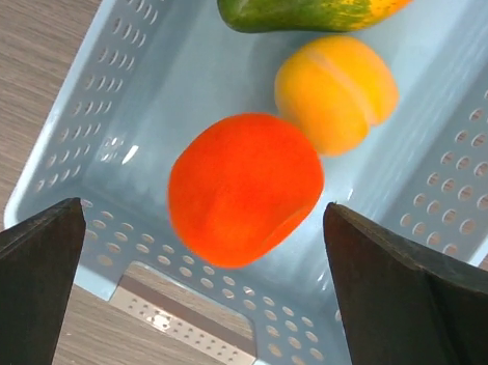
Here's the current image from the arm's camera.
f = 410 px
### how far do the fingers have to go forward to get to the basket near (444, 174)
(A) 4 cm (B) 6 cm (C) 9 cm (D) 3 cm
B

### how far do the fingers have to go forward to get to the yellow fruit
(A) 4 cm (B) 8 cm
B

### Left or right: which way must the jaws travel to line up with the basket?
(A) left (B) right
B

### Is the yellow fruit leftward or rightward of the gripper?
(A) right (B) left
A

